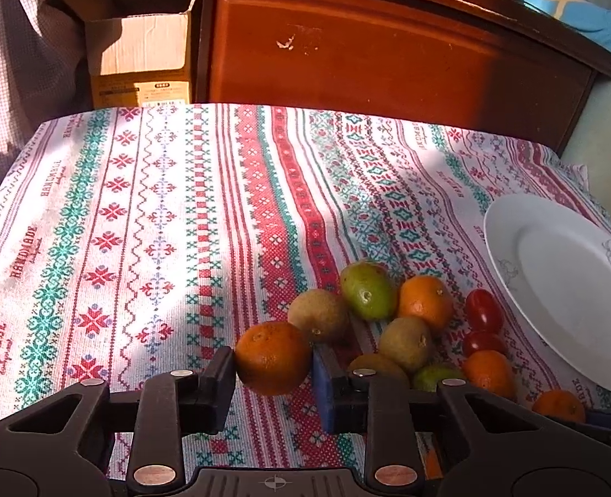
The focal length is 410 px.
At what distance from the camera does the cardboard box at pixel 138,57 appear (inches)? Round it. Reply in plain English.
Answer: From where the picture was taken, the cardboard box at pixel 138,57 is about 16 inches away.
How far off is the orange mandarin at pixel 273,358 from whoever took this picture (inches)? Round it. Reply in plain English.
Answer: The camera sees the orange mandarin at pixel 273,358 at a depth of 5 inches.
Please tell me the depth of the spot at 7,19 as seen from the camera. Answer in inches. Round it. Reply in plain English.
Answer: The distance from the camera to the spot at 7,19 comes out to 11 inches.
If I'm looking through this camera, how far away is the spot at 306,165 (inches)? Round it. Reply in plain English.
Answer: In camera coordinates, the spot at 306,165 has a depth of 12 inches.
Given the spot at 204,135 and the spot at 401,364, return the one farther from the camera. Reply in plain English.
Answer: Given the spot at 204,135 and the spot at 401,364, the farther one from the lens is the spot at 204,135.
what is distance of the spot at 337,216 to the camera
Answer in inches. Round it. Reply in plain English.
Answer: Seen from the camera, the spot at 337,216 lies at a depth of 11 inches.
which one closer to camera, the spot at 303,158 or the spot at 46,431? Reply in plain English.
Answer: The spot at 303,158 and the spot at 46,431 differ in depth, and the closer of them is the spot at 46,431.
